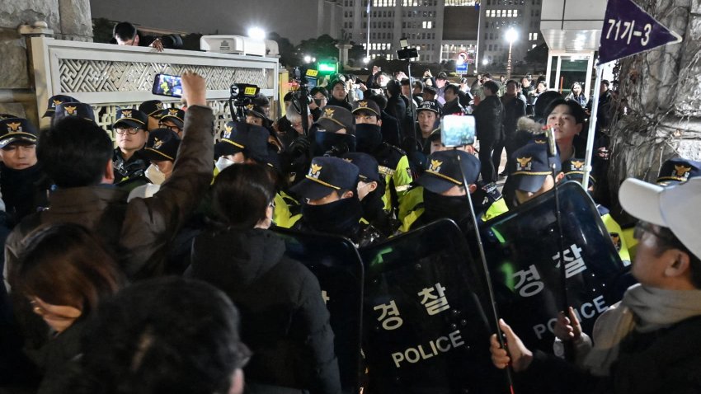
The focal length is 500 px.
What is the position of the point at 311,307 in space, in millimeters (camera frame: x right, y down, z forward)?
(-140, 395, 1799)

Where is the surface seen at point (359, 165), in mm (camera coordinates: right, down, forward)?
(66, -242, 3830)

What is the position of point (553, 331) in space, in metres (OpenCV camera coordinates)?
(0.86, 0.57, 2.13)

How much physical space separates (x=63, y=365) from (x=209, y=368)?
0.31 meters

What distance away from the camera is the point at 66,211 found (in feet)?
6.32

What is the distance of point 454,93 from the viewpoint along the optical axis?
9.12 m

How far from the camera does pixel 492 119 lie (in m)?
8.79

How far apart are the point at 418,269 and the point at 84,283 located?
1.29 metres

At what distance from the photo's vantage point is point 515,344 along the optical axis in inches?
72.9

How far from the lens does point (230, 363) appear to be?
0.89 m

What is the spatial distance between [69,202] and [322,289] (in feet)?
3.46

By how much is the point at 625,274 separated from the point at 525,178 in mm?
987

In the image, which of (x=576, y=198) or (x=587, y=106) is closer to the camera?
(x=576, y=198)

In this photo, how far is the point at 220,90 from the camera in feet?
29.1

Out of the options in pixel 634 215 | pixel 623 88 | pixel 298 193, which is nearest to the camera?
pixel 634 215

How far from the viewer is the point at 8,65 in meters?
5.87

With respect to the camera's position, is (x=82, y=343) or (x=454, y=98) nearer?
(x=82, y=343)

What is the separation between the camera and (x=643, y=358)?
1372mm

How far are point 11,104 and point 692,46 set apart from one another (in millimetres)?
7072

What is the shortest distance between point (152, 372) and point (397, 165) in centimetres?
431

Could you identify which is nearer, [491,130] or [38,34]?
[38,34]

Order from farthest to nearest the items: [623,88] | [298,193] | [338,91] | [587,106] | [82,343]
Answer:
[587,106] → [338,91] → [623,88] → [298,193] → [82,343]

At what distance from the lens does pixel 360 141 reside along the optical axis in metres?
5.62
